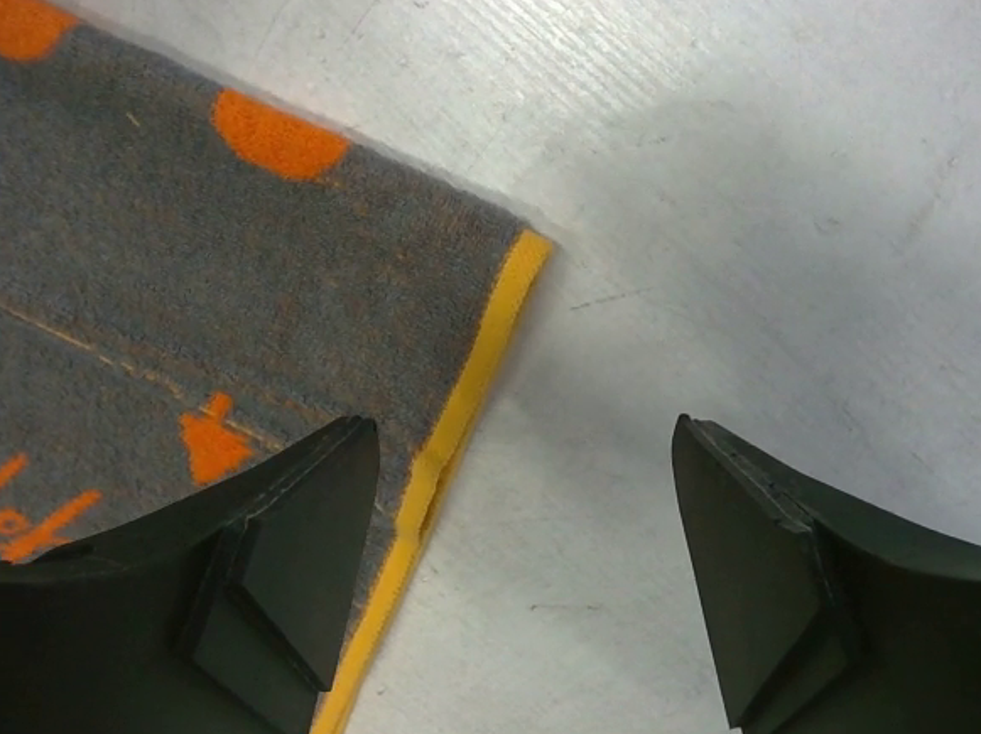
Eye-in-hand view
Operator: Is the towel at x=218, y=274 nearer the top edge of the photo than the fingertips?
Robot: yes
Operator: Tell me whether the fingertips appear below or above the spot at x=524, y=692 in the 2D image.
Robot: above
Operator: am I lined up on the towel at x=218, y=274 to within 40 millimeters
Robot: no
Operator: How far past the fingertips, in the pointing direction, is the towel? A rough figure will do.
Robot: approximately 58 millimeters
